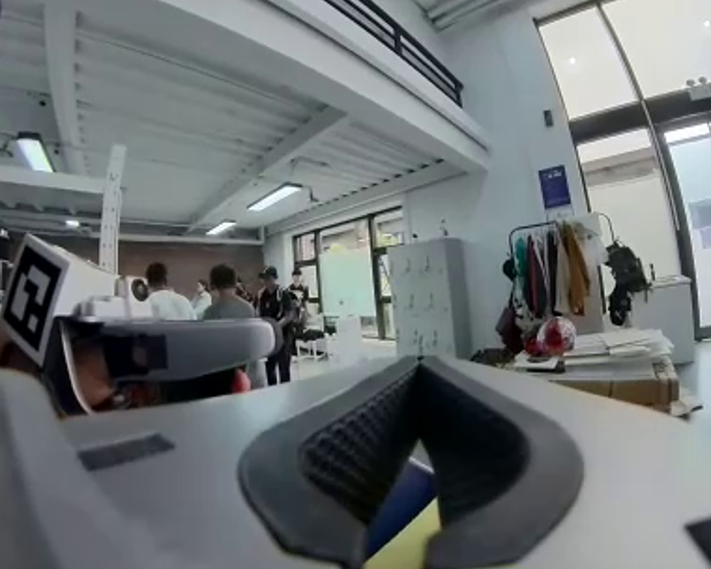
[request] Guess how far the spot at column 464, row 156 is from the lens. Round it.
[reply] 96 in
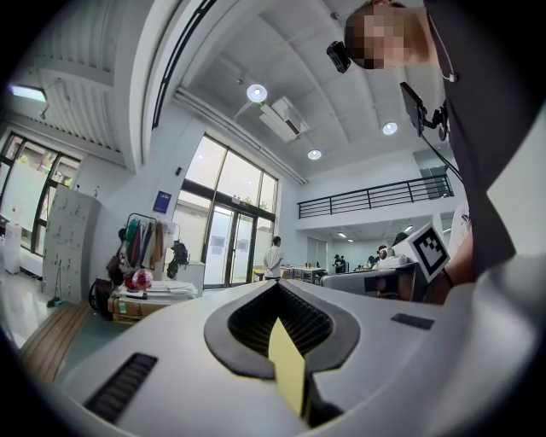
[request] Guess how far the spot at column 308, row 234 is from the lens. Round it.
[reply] 239 in
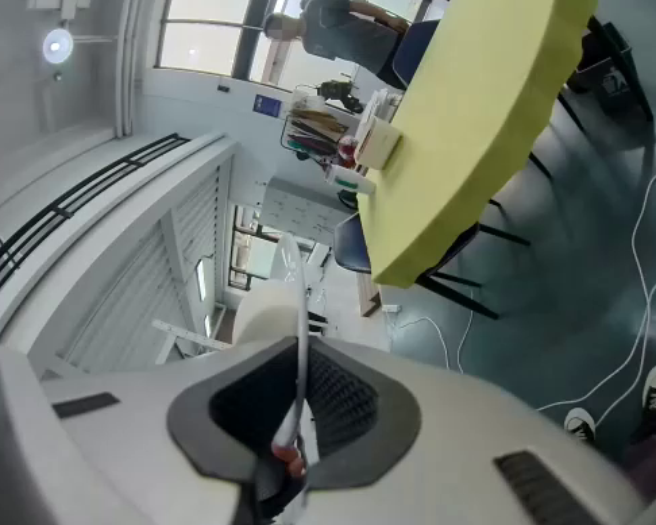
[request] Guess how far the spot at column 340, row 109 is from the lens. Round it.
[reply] 109 in
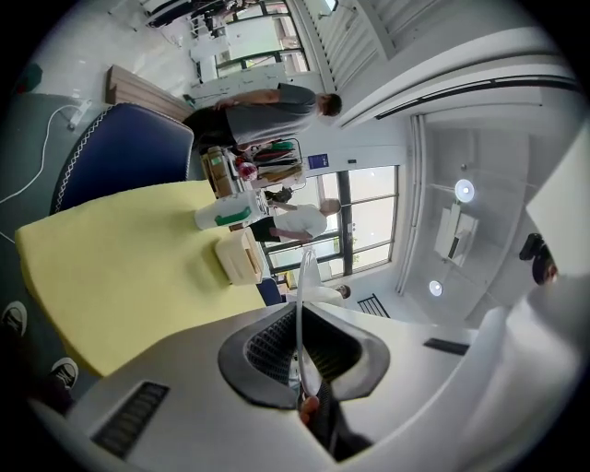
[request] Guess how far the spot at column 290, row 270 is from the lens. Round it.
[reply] 161 in
